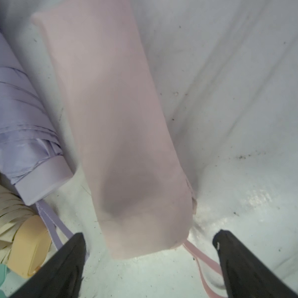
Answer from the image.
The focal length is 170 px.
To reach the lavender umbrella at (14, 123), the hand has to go left.
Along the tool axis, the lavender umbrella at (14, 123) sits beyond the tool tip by 0.07 m.
